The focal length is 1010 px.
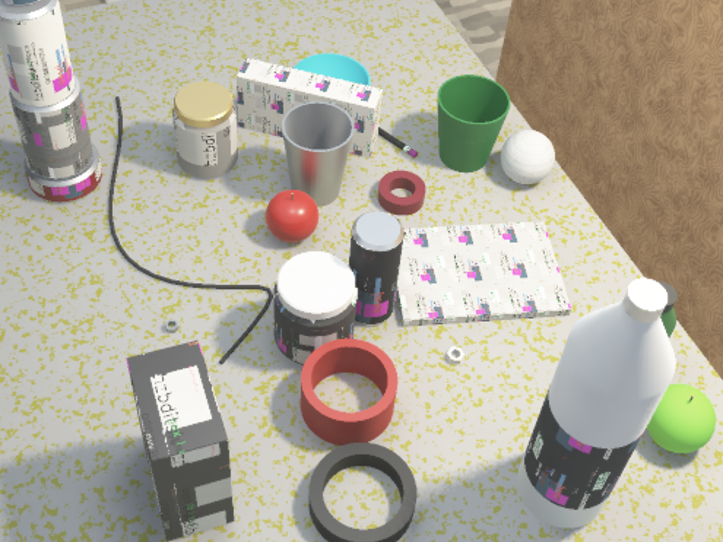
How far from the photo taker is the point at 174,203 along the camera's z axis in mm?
1198

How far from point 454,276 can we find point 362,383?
17.0 centimetres

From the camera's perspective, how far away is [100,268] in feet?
3.72

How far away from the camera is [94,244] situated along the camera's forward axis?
115.3 cm

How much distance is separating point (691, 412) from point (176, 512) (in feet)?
1.63

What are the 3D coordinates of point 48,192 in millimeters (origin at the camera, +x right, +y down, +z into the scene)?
(-358, -91, 1171)

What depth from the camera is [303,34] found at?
1.41 metres

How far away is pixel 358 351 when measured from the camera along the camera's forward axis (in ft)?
3.40

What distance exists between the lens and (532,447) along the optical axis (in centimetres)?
93.8

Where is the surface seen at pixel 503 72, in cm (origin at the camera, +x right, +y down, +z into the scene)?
(26.5, -37.1, 187.4)

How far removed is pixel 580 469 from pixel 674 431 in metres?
0.16

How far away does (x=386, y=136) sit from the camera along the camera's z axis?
1.28 metres

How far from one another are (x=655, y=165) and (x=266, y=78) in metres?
0.64

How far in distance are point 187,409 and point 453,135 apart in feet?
1.69

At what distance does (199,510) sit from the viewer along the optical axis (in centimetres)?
91.8

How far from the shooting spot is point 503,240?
3.862 ft

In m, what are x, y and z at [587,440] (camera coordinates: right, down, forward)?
(0.189, 0.141, 0.849)
